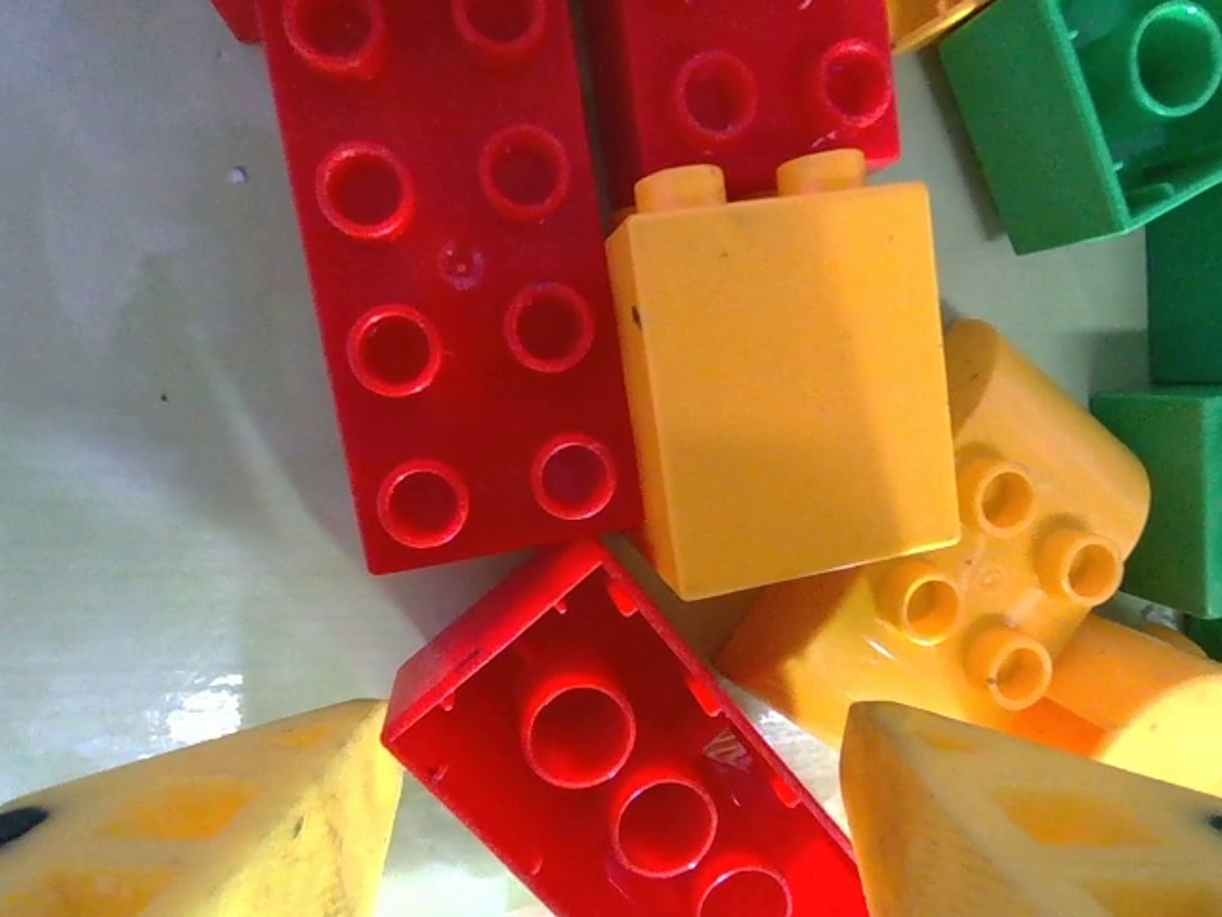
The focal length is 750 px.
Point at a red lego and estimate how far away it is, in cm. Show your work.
Position in the image: (558, 717)
Opposite edges: (525, 881), (732, 706)
Apparent span = √((732 - 525)² + (881 - 706)²) = 271 px
Actual span ≈ 3.3 cm
Depth = focal length · actual span / apparent span = 750 · 3.3 / 271 = 9.1 cm
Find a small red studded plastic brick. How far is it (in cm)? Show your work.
Position in the image: (745, 86)
Opposite edges: (598, 103), (893, 82)
Apparent span = √((893 - 598)² + (103 - 82)²) = 296 px
Actual span ≈ 3.3 cm
Depth = focal length · actual span / apparent span = 750 · 3.3 / 296 = 8.4 cm
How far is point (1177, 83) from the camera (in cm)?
9.2
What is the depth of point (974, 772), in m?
0.071
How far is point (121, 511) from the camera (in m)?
0.094
